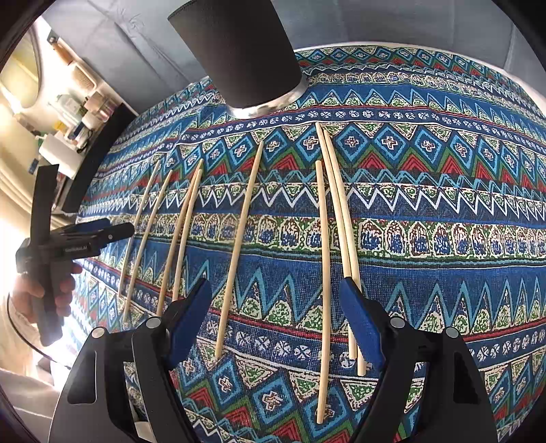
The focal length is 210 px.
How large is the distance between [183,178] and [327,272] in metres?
0.190

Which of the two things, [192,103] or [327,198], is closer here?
[327,198]

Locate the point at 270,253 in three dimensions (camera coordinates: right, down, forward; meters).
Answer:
(-0.001, 0.019, 0.152)

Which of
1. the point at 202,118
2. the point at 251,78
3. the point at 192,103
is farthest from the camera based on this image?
the point at 192,103

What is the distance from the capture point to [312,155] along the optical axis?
0.173m

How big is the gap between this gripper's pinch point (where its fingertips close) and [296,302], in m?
0.019

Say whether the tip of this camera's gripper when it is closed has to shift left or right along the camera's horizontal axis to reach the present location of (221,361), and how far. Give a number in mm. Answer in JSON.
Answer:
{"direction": "left", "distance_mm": 39}

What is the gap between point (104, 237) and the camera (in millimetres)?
169

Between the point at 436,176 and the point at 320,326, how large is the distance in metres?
0.144

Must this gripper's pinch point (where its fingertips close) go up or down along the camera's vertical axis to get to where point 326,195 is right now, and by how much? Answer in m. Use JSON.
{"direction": "up", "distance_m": 0.060}

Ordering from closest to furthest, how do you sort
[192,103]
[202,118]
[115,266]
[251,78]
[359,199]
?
1. [359,199]
2. [251,78]
3. [115,266]
4. [202,118]
5. [192,103]

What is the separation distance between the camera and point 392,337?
0.062 metres

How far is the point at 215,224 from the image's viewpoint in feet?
0.595

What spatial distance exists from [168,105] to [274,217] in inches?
16.22

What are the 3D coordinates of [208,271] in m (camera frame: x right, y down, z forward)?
(-0.053, 0.037, 0.165)

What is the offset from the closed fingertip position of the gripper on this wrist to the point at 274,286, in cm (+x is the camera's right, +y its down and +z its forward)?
(0.0, 0.4, 1.2)

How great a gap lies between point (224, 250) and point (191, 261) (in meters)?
0.036

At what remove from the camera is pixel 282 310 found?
0.133 metres

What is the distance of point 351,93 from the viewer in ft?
0.625

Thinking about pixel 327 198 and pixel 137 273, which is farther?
pixel 137 273

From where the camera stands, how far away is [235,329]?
138 mm

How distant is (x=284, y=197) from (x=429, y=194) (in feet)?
0.375

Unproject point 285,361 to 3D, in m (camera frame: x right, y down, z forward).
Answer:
(0.009, 0.088, 0.117)

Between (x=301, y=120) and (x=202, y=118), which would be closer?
(x=301, y=120)

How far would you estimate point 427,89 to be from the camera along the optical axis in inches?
6.23

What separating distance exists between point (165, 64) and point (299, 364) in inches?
21.73

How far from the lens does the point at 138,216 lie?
0.233m
